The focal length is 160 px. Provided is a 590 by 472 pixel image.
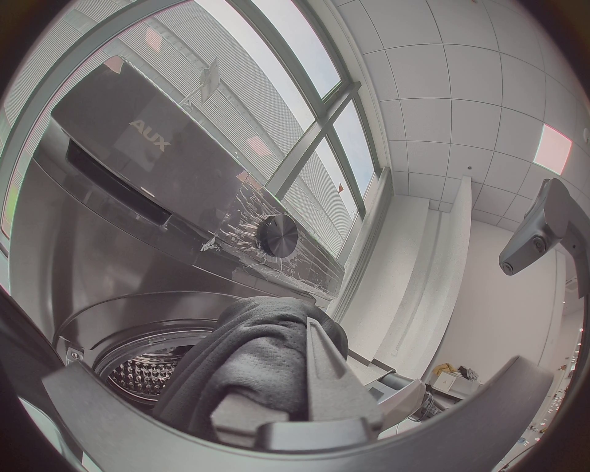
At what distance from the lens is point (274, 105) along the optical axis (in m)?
0.941

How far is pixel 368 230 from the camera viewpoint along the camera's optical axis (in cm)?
195.0

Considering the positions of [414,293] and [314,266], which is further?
[414,293]

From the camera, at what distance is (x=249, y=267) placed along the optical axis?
7.96 inches

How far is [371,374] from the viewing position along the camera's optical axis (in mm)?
1546

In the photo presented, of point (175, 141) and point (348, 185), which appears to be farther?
point (348, 185)

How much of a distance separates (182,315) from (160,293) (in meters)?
0.046

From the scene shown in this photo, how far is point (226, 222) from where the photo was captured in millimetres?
165

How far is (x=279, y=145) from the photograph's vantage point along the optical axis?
109.1cm

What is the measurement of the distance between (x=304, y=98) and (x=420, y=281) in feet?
8.750

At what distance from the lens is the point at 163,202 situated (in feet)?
0.371

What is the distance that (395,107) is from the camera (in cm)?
133.2

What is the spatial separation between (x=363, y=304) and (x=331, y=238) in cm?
113.5

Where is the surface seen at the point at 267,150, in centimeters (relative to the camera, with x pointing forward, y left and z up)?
(104.1, 19.5, 60.2)

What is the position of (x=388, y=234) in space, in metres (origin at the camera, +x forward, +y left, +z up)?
(2.329, -1.500, 0.019)

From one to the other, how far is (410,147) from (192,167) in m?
2.510

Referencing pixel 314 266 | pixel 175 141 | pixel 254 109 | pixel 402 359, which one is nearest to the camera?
pixel 175 141
